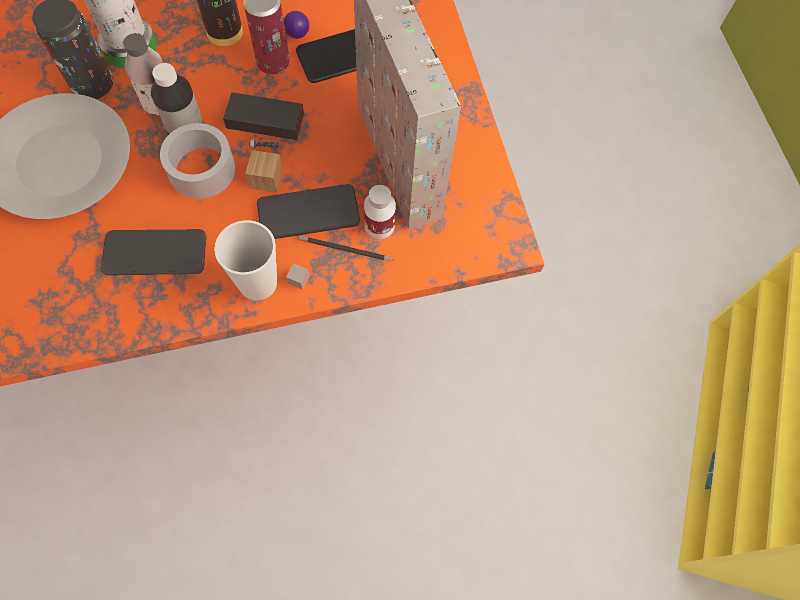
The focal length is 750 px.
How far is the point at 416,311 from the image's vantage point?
1872mm

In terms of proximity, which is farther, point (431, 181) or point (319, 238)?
point (319, 238)

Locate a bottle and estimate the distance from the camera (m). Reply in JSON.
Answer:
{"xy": [174, 98], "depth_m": 1.055}

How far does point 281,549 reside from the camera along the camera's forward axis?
5.408 feet

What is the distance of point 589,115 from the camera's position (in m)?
2.11

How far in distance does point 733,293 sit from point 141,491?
4.963 feet

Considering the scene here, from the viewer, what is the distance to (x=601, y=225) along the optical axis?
1980mm

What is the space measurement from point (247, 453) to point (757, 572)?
3.557ft

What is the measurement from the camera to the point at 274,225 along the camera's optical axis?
108.5 cm

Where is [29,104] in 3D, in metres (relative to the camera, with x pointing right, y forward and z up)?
(-0.561, 1.140, 0.296)

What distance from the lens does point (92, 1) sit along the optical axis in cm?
107.1

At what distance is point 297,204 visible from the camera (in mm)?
1100

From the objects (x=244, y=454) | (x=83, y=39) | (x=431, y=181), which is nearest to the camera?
(x=431, y=181)

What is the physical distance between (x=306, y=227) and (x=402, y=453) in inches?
31.81

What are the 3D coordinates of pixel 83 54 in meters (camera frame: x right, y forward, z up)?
(-0.454, 1.081, 0.352)

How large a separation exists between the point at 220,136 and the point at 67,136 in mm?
246

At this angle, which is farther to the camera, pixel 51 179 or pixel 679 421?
pixel 679 421

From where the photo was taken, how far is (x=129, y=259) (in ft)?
3.47
